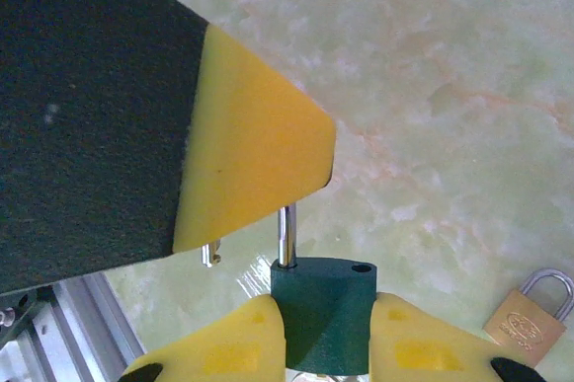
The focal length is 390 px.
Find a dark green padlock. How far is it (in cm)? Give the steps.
Location: (324, 321)
Opposite edges: (270, 285), (376, 296)
Size in pixels = √((376 − 270)² + (296 − 285)²) = 107 px
Actual size ≈ 2.5 cm
Distance from the camera = focal length × actual size / size in pixels = 390 × 2.5 / 107 = 9.1 cm
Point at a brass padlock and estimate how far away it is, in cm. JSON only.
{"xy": [532, 318], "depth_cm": 16.5}
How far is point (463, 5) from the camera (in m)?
0.215
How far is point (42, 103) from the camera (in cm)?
4.5
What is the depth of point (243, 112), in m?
0.061
